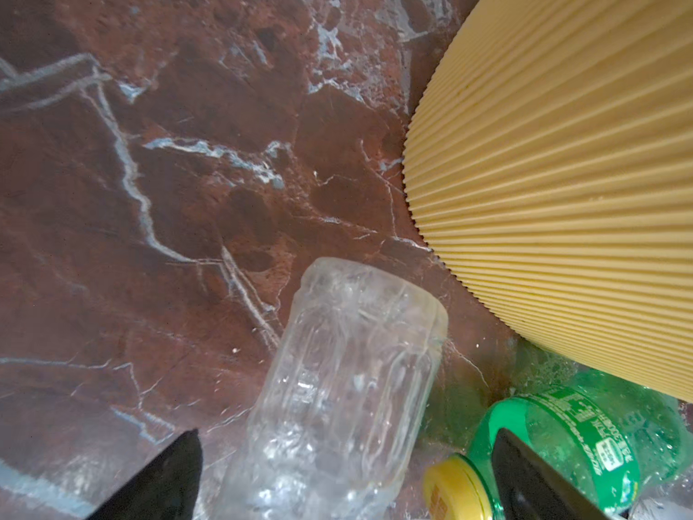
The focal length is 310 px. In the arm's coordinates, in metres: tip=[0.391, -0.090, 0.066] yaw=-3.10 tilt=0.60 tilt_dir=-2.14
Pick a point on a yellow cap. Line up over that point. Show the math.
Yellow cap: at (456, 497)
Going straight down, the gripper lands at: (343, 452)
Error right in the image ≈ 0.058 m
Error up in the image ≈ -0.038 m
Image right, in the arm's axes = (cos(yaw), sin(yaw)) = (cos(-3.10), sin(-3.10)) = (-0.999, -0.042)
Image up, in the arm's axes = (-sin(yaw), cos(yaw)) = (0.042, -0.999)
Move = error right × image right + error up × image up = 0.058 × (-0.999, -0.042) + (-0.038) × (0.042, -0.999) = (-0.060, 0.036) m
New position = tip + move = (0.391, -0.090) + (-0.060, 0.036) = (0.331, -0.054) m
Distance to move = √((-0.060)² + 0.036²) = 0.070 m
Lined up before the move (within 0.02 m)? 0.070 ≥ 0.02, so no
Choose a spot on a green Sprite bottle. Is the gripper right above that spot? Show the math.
Green Sprite bottle: at (606, 428)
Going straight down, the gripper lands at: (343, 452)
Error right in the image ≈ 0.135 m
Error up in the image ≈ -0.018 m (measured in the arm's xy plane; from this camera angle, the point appears above the landing spot)
Image right, in the arm's axes = (cos(yaw), sin(yaw)) = (cos(-3.10), sin(-3.10)) = (-0.999, -0.042)
Image up, in the arm's axes = (-sin(yaw), cos(yaw)) = (0.042, -0.999)
Move = error right × image right + error up × image up = 0.135 × (-0.999, -0.042) + (-0.018) × (0.042, -0.999) = (-0.136, 0.012) m
New position = tip + move = (0.391, -0.090) + (-0.136, 0.012) = (0.255, -0.078) m
Distance to move = √((-0.136)² + 0.012²) = 0.137 m
Lined up (within 0.02 m)? 0.137 ≥ 0.02, so no
